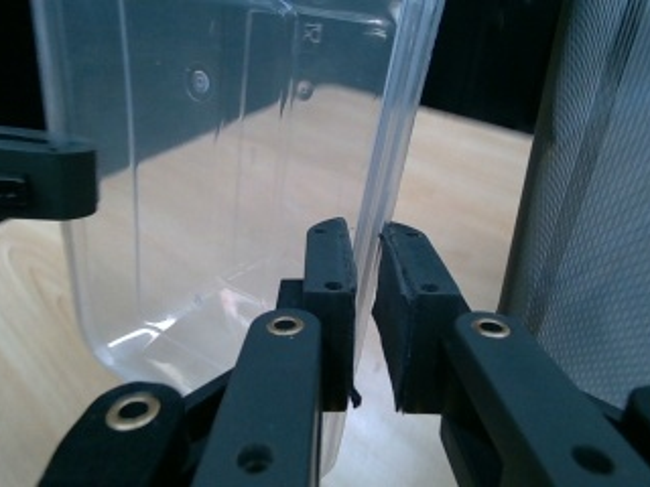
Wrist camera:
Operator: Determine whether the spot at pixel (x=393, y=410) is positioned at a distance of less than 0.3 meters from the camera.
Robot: yes
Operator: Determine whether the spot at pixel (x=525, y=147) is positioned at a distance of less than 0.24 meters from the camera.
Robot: no
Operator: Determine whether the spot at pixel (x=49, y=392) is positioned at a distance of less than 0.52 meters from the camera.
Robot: yes
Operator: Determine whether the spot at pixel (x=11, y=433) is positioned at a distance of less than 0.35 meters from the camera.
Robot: yes
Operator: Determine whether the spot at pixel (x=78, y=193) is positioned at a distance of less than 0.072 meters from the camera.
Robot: no
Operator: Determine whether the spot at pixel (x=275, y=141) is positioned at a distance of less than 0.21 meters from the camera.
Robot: yes
